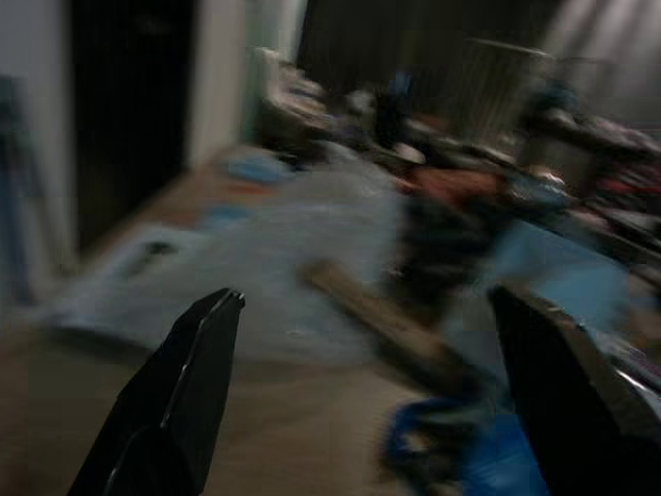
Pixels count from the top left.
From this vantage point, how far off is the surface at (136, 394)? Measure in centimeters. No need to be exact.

7 centimeters

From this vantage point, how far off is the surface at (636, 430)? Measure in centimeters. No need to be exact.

6 centimeters

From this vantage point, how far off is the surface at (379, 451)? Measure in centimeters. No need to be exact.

25 centimeters

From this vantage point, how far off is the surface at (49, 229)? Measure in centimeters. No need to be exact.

86 centimeters

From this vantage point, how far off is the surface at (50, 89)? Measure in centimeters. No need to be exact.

84 centimeters

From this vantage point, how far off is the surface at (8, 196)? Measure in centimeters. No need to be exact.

80 centimeters

